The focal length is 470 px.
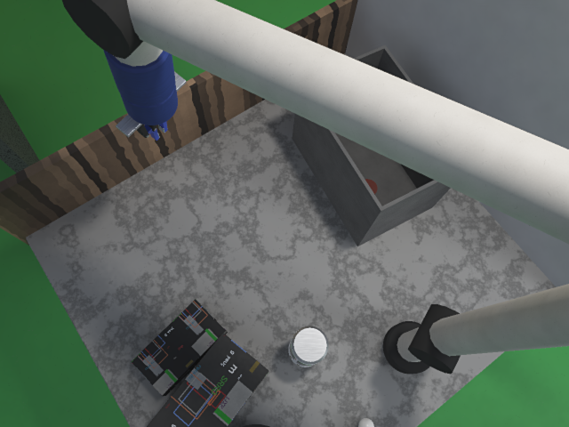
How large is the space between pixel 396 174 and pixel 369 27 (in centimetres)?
33.9

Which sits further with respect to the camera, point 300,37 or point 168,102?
point 168,102

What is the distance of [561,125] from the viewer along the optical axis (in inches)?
30.41

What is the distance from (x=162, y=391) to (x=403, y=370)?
45.8 centimetres

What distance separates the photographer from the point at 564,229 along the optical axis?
0.32 meters

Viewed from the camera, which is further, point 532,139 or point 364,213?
point 364,213

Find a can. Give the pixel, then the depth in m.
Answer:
(308, 346), 0.828 m

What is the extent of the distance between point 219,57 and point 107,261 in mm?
720

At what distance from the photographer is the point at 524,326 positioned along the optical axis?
0.49 m

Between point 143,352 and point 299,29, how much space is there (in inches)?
28.62

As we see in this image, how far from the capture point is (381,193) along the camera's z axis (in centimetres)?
106.9

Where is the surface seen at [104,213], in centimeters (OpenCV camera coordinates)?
(-39.4, 0.1, 102.7)

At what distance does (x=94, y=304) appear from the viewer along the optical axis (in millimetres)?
958

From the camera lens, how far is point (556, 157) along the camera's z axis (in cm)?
31.1

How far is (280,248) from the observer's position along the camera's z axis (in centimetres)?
101.6

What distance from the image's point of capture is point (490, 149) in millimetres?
320

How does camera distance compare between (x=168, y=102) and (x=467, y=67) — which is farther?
(x=467, y=67)

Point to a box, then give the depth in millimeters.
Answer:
[179, 348], 898 millimeters

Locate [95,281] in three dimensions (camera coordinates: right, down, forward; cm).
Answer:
(-39.3, 14.1, 97.5)
